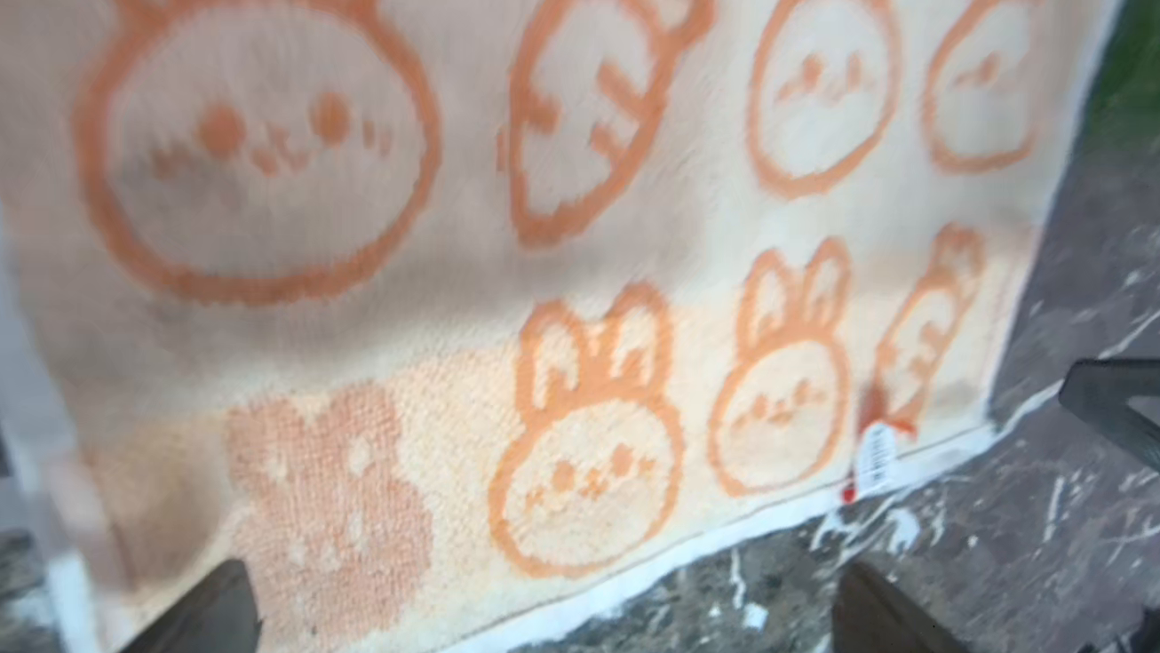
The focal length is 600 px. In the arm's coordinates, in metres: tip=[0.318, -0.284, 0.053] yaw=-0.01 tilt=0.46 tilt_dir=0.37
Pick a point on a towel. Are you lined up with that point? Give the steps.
Towel: pixel (486, 98)
Going straight down, the gripper lands at: (454, 456)
Gap right in the image ≈ 0.006 m
Gap up in the image ≈ 0.070 m
Image right, in the arm's axes = (cos(yaw), sin(yaw)) = (cos(-0.01), sin(-0.01)) = (1.000, -0.010)
Image up, in the arm's axes = (-sin(yaw), cos(yaw)) = (0.010, 1.000)
Move = gap right · image right + gap up · image up = 0.006 · (1.000, -0.010) + 0.070 · (0.010, 1.000) = (0.007, 0.070) m
New position = tip + move = (0.318, -0.284) + (0.007, 0.070) = (0.325, -0.214) m
Distance to move = √(0.007² + 0.070²) = 0.070 m
Lined up (within 0.02 m)? 0.070 ≥ 0.02, so no
